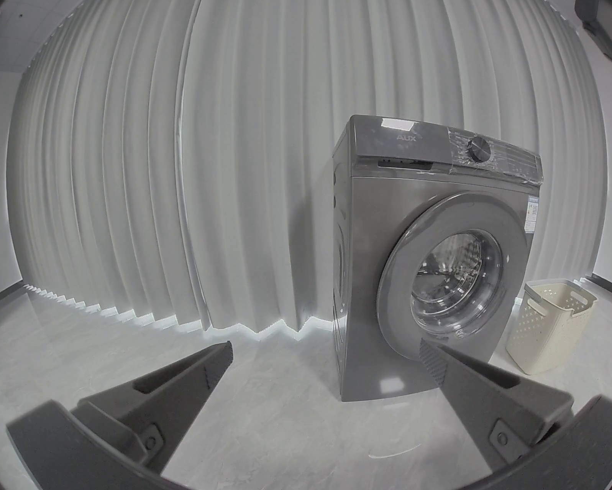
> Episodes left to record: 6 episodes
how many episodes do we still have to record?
6 episodes
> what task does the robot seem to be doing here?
It looks like a laundry task, with the gripper in front of a washing machine.
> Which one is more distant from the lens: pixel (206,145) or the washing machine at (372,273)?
Pixel (206,145).
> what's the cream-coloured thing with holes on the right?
A plastic basket
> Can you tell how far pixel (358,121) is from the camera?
About 33.7 cm.
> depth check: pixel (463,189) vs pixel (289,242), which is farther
Pixel (289,242).
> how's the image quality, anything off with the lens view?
Fairly clear, strong fisheye distortion
